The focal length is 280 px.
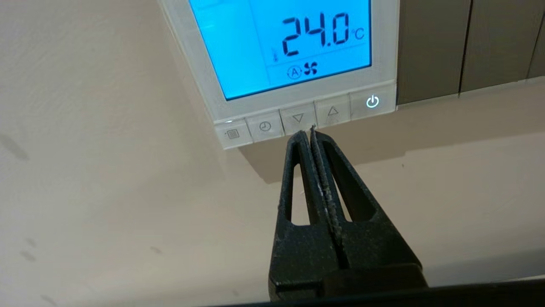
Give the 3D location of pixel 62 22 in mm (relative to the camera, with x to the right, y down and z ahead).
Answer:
(-89, -56, 114)

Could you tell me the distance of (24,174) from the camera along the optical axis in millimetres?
161

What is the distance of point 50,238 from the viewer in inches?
7.79

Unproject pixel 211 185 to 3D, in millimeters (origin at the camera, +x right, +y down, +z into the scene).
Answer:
(-39, 19, 172)

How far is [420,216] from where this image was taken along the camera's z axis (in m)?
0.20

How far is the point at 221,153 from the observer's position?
158mm

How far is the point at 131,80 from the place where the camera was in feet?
0.42

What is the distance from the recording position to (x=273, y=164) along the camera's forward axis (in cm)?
16.4

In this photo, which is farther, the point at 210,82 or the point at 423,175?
the point at 423,175

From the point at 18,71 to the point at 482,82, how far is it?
0.699 ft

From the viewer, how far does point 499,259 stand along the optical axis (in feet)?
0.79

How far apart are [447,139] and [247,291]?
0.682 ft

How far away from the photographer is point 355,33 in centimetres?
10.5

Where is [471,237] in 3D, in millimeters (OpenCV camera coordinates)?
(162, 67, 221)

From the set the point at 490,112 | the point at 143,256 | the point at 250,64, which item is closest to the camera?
the point at 250,64

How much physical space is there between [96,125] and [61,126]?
0.061ft

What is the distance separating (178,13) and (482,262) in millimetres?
303

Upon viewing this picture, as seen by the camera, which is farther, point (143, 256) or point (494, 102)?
point (143, 256)

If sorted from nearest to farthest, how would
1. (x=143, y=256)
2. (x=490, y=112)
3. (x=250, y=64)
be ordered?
(x=250, y=64)
(x=490, y=112)
(x=143, y=256)

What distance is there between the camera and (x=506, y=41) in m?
0.11

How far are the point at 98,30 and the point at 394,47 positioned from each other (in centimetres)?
12.5

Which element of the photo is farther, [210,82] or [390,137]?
[390,137]

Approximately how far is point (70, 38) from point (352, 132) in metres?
0.14
